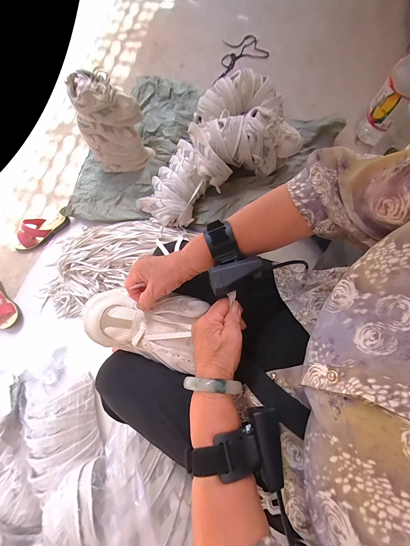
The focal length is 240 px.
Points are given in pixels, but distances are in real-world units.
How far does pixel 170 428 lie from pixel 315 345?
24.1 cm

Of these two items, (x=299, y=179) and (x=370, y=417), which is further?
(x=299, y=179)

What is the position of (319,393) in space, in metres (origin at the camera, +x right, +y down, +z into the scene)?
(0.097, 0.102, 0.201)

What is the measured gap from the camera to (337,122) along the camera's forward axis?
37.46 inches

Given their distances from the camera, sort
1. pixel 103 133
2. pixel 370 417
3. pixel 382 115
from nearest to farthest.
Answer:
pixel 370 417 → pixel 103 133 → pixel 382 115

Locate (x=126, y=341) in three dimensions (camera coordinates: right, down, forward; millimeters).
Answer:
(-124, 107, 375)

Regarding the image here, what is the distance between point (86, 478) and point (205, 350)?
0.55m

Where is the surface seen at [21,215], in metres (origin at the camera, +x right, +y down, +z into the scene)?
(-0.790, -0.248, 1.026)

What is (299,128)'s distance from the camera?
1040 mm

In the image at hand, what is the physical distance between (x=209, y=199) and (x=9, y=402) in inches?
35.49

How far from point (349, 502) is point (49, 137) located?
1563mm

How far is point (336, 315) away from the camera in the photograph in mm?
221

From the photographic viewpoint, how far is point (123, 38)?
54.94 inches

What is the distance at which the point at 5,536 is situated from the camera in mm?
548

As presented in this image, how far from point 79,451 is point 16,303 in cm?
57.5

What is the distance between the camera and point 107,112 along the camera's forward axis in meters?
0.83

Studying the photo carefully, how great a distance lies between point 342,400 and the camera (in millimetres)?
181

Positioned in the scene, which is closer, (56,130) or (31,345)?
(31,345)

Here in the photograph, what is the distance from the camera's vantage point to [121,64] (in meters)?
1.33

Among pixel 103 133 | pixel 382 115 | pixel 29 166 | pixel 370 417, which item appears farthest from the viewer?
pixel 29 166

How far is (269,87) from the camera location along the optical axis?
951 millimetres

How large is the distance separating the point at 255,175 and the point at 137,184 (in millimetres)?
483

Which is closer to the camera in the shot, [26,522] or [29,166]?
[26,522]
